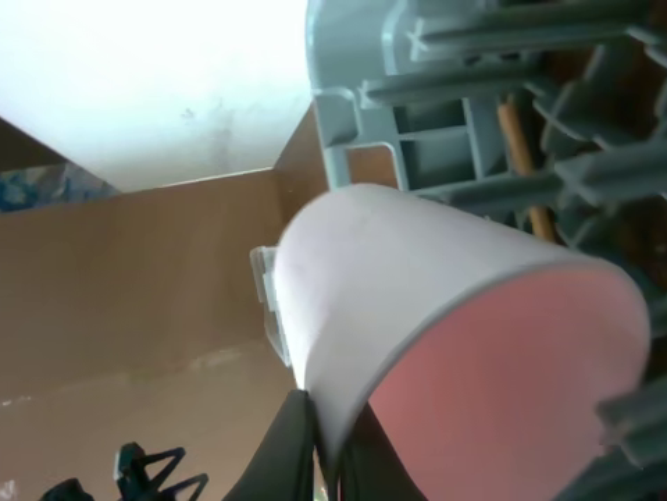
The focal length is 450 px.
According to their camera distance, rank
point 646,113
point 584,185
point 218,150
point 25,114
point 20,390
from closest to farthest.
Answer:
point 584,185, point 646,113, point 25,114, point 218,150, point 20,390

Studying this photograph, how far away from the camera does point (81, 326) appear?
3.167ft

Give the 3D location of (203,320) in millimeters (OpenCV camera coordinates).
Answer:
(-296, 160, 1024)

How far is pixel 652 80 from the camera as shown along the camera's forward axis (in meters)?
0.15

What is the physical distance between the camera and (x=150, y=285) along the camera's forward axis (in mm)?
998

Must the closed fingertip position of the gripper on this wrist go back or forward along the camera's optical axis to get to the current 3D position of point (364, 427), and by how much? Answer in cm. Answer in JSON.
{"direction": "back", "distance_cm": 2.0}

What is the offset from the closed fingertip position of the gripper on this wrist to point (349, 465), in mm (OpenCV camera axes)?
(4, -4, -30)

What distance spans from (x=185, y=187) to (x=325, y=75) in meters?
0.86

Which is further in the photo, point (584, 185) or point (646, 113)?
point (646, 113)

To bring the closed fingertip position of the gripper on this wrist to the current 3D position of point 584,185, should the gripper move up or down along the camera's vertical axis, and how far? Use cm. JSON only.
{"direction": "up", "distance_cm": 4.8}

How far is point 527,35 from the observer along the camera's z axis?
147 millimetres

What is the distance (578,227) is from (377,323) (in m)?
0.14

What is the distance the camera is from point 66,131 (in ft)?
1.84

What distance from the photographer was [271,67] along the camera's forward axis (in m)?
0.52

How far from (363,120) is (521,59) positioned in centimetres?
8.0

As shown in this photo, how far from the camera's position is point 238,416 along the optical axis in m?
1.04

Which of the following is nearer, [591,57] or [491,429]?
[491,429]

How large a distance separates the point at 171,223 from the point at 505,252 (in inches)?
39.88

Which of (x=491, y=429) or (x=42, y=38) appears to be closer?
(x=491, y=429)

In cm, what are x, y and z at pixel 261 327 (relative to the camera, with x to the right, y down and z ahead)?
(-16.7, 18.0, 105.5)

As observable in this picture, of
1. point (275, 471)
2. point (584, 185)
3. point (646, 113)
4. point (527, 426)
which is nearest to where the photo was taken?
point (275, 471)

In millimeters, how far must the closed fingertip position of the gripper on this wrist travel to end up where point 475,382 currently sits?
67

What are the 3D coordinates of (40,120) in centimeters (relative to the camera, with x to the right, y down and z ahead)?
(-33.3, -14.8, 50.5)

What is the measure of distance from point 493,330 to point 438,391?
26 millimetres

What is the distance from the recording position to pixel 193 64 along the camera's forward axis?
46.2 cm

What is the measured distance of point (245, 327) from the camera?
104.6 centimetres

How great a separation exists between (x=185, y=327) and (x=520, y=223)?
927 millimetres
